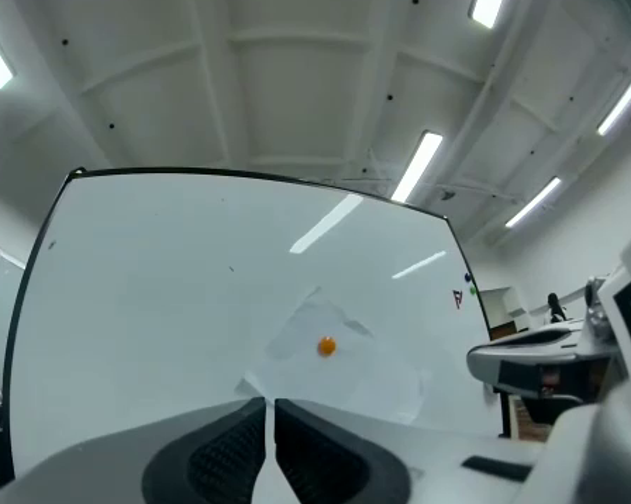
Camera-to-point at (192, 223) range?
[a] 38.5 cm
[b] 184.5 cm
[c] 109.5 cm
[d] 65.0 cm
[a] 38.5 cm
Which one is less deep in the scene, the point at (396, 148) or the point at (86, 289)?
[a] the point at (396, 148)
[b] the point at (86, 289)
[b] the point at (86, 289)
How far apart are the point at (327, 176) and the point at (213, 231) in real space, point to point?
[a] 718.0 cm
[b] 329.0 cm
[b] 329.0 cm
In this picture, how far from the camera is the point at (213, 231)?
[a] 57.1 cm
[b] 27.0 cm
[c] 39.3 cm
[c] 39.3 cm
Compute the depth of the point at (327, 176) in camera coordinates.
[a] 344.5 cm
[b] 527.3 cm
[c] 806.9 cm
[a] 344.5 cm
Estimate the distance between the camera and the point at (278, 473).
[a] 2.2 cm
[b] 9.8 cm
[c] 20.8 cm
[d] 4.6 cm
[c] 20.8 cm
Please tell me the depth of the point at (176, 428) as seen from the camera.
[a] 8.8 cm
[b] 12.8 cm
[c] 18.8 cm
[d] 6.0 cm
[c] 18.8 cm
